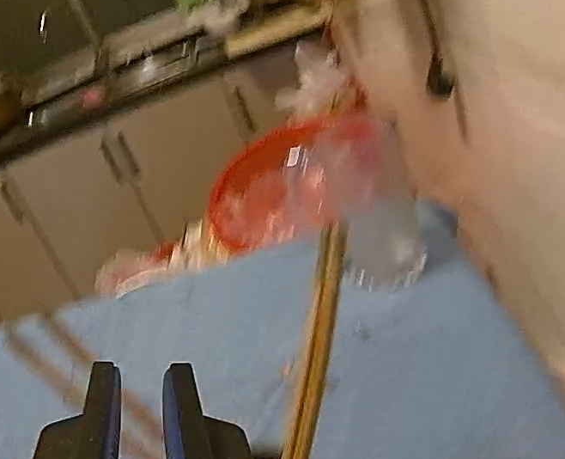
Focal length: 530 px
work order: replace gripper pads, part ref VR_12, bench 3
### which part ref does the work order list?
the part ref listed is VR_12.

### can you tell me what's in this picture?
a blurry, tilted view of a kitchen with a blue-covered table holding a red basket and a clear container, with thin wooden sticks and dark gripper fingers in front.

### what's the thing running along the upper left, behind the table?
a row of kitchen cabinets

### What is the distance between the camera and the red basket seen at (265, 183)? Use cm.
79.3

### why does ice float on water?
ice is less dense than liquid water because water expands as it freezes.

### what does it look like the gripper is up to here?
handling long thin sticks

